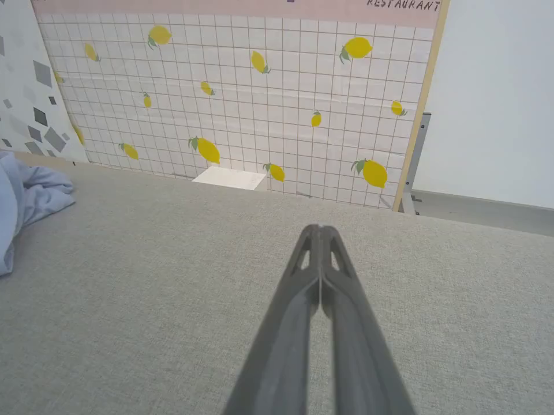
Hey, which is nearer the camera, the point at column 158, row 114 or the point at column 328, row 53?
point at column 328, row 53
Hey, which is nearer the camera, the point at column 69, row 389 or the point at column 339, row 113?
point at column 69, row 389
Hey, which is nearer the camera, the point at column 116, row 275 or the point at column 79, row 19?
point at column 116, row 275
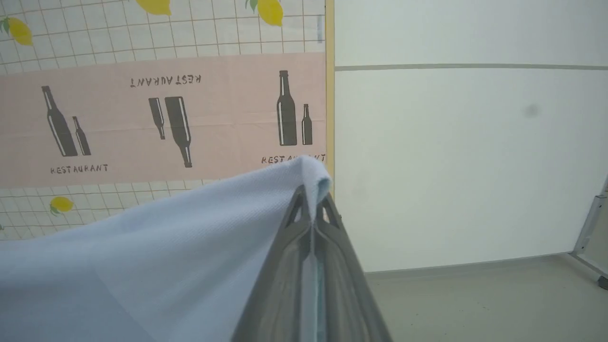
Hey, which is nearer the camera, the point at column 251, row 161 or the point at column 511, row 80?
point at column 251, row 161
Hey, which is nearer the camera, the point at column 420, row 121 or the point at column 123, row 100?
point at column 123, row 100
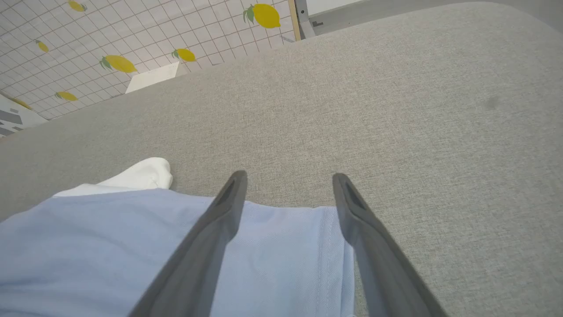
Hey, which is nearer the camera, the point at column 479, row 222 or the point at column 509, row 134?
point at column 479, row 222
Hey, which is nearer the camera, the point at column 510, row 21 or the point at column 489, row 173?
point at column 489, row 173
